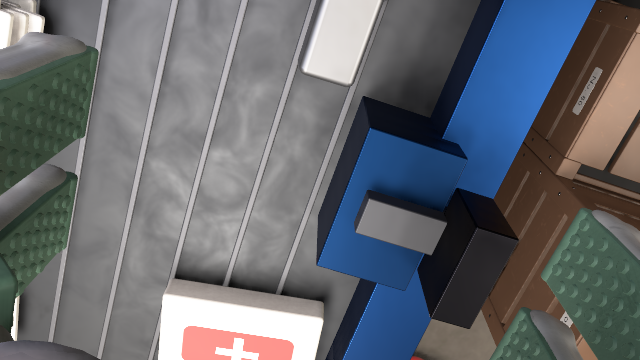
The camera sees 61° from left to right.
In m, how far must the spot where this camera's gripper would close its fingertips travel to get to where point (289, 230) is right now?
0.54

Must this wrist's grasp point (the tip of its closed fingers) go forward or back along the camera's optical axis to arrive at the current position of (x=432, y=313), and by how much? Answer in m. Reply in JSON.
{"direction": "forward", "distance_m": 0.356}

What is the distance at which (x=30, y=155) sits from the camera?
3.74 inches

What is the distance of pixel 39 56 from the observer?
0.312 ft

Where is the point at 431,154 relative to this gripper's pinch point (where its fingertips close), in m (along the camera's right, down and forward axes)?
(0.105, -0.035, 0.379)

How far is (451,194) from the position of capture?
525 mm

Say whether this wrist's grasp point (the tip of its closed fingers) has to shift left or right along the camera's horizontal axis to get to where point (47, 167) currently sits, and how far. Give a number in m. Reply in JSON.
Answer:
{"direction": "left", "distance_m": 0.060}

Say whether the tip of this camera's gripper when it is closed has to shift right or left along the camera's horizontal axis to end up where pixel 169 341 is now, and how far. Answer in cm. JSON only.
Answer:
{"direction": "left", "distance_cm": 19.0}

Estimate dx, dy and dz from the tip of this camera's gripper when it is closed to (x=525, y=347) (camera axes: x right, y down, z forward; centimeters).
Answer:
(5.0, 2.9, 0.1)

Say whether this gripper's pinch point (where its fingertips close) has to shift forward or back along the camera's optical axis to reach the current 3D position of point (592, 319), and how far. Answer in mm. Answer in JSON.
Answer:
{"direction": "back", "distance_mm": 18}

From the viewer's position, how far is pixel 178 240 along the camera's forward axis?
0.67m

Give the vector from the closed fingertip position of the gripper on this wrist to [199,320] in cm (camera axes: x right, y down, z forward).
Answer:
(-14.9, 16.3, 54.0)

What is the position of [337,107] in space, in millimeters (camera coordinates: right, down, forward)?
(20, -81, 604)

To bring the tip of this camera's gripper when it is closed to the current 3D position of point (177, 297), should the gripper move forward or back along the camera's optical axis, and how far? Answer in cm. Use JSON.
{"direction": "forward", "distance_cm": 52.8}

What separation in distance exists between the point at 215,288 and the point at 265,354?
0.11 m

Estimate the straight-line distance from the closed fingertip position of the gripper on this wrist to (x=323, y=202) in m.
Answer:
0.52

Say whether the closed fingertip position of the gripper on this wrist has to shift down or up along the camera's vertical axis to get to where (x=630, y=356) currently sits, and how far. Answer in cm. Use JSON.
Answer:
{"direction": "down", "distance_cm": 2.1}

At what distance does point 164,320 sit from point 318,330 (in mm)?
191

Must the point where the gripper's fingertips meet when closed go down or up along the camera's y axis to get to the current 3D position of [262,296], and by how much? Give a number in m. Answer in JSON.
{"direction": "down", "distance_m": 0.137}

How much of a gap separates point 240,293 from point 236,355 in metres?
0.08
